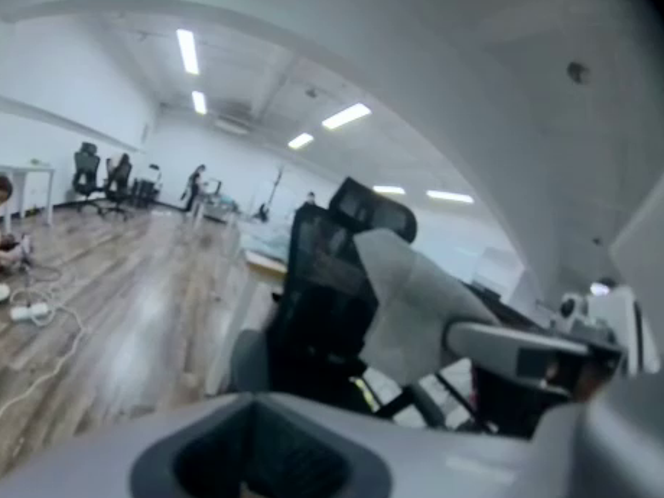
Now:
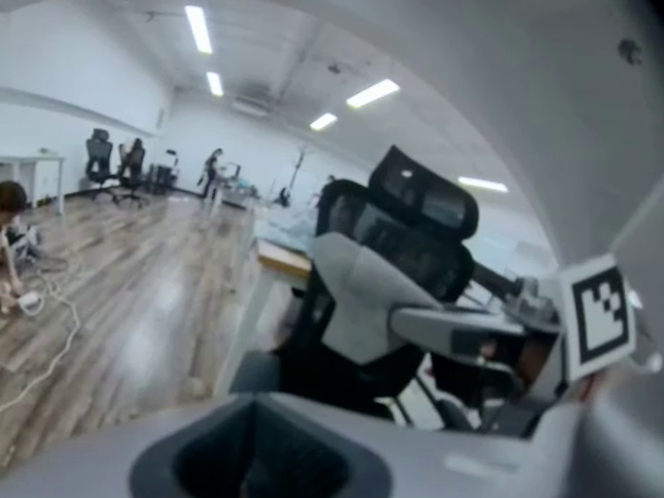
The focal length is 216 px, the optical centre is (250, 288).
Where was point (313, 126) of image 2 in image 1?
[291, 145]
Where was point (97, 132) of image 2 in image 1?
[85, 145]
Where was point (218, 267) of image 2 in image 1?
[203, 277]
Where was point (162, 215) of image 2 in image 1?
[146, 228]
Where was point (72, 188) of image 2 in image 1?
[59, 199]
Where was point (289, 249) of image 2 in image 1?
[272, 257]
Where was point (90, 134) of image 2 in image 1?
[78, 147]
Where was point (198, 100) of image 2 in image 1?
[182, 117]
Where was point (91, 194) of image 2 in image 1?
[77, 206]
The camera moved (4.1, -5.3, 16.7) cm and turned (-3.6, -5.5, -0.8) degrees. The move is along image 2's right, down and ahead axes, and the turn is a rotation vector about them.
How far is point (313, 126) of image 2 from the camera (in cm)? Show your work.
Match in image 1: (291, 145)
Lens distortion: too large to triangulate
Depth by eye: about 457.1 cm
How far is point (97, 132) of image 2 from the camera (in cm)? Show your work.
Match in image 1: (85, 145)
Lens distortion: too large to triangulate
Depth by eye: about 255.9 cm
